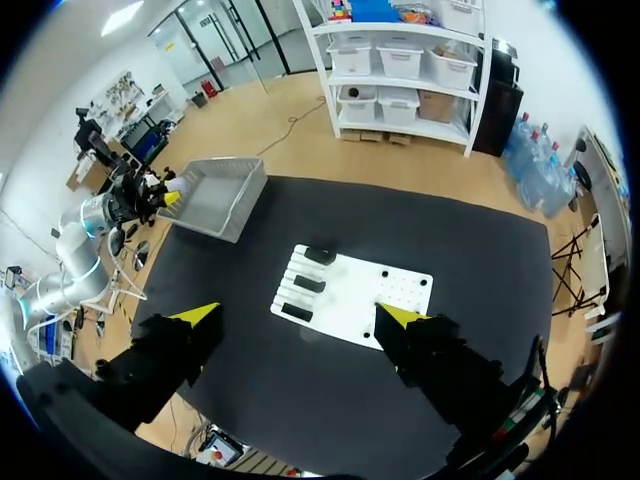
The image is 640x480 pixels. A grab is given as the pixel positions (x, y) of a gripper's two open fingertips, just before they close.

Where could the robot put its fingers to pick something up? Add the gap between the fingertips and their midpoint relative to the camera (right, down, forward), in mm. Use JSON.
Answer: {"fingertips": [[296, 323], [304, 303]], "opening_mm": 41, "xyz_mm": [-11, 155, 387]}

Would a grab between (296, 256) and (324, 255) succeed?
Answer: No

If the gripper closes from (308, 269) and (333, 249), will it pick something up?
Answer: Yes

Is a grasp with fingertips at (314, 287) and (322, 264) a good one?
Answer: No

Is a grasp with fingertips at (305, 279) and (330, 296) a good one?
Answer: No

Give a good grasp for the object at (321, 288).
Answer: [[308, 296], [316, 277]]

